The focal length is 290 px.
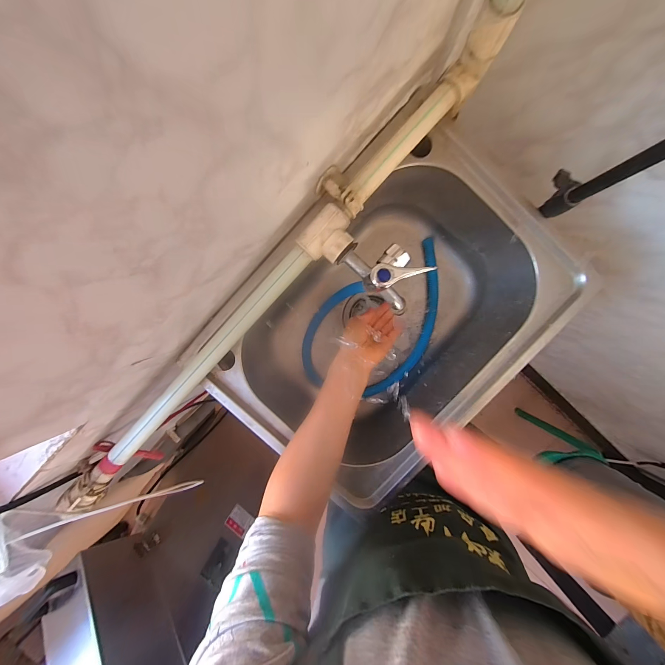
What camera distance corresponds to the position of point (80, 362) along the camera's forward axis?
8.69 inches

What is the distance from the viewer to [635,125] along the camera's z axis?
1.103 feet

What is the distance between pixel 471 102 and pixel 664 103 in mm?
249

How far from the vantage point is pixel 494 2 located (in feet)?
0.791

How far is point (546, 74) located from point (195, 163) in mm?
451

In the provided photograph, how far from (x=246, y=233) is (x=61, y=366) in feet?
0.591

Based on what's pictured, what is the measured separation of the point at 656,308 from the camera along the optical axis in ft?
1.657

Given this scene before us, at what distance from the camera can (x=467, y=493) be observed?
0.568ft

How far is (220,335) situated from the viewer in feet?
1.156

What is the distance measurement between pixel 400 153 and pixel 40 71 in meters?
0.312

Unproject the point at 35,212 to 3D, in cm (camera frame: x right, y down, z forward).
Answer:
(-12.3, -5.0, 11.8)

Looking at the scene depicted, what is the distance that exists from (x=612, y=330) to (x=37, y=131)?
2.895ft

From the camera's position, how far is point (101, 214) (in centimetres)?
14.2

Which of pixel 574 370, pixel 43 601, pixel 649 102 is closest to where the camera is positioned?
pixel 649 102

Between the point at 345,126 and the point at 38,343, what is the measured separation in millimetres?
299

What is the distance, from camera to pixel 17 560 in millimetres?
326

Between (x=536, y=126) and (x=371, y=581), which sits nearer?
(x=371, y=581)

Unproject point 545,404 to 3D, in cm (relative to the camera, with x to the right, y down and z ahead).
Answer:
(89.6, 30.4, 120.7)

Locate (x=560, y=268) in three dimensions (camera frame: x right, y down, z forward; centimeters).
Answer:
(30.6, -8.6, 38.4)

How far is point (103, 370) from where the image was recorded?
0.252m

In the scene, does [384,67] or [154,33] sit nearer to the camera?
[154,33]

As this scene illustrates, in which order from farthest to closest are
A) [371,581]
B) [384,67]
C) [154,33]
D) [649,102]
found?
[649,102] > [384,67] > [371,581] > [154,33]

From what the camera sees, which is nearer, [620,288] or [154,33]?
[154,33]
